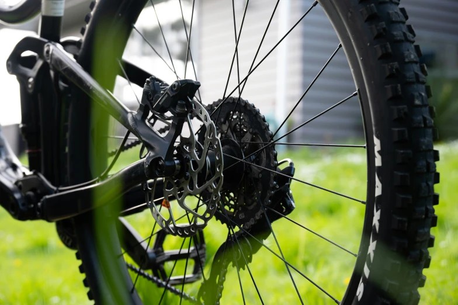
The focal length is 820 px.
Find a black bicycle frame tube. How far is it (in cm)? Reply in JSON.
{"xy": [104, 98], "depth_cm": 137.0}
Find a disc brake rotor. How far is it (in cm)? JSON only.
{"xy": [192, 177], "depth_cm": 123.4}
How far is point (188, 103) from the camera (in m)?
1.243
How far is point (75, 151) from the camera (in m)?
1.506
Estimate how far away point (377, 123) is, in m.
1.060
